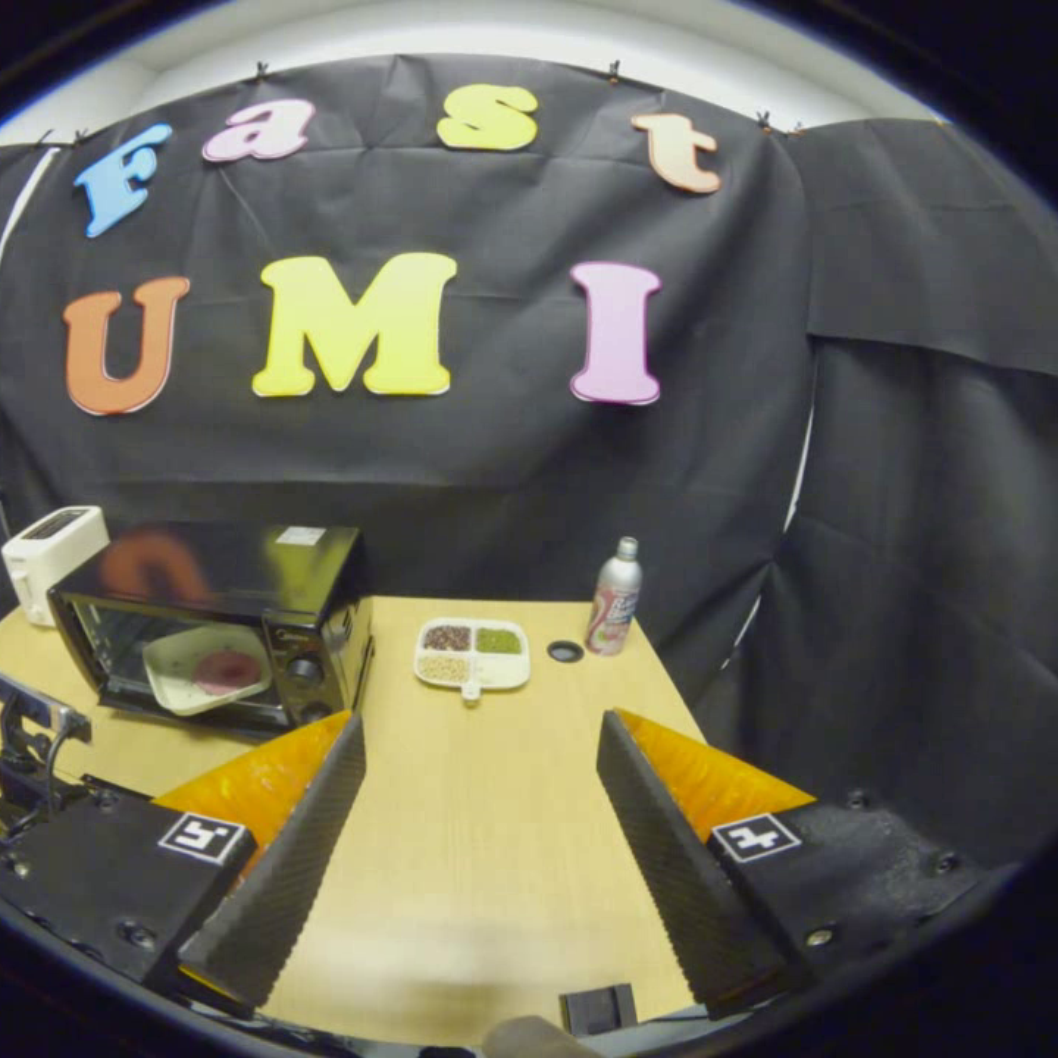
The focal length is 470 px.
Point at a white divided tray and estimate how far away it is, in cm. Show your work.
Location: (494, 670)
Opposite edges: (415, 659), (528, 659)
Size in the image = 528 - 415 = 113 px
Physical size: about 15.7 cm
Distance from the camera = focal length * physical size / size in the image = 470 * 15.7 / 113 = 65.3 cm
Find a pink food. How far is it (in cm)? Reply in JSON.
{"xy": [227, 670], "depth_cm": 46.9}
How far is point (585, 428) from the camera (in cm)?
75.4
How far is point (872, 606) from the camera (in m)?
0.59
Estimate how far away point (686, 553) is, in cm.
85.0
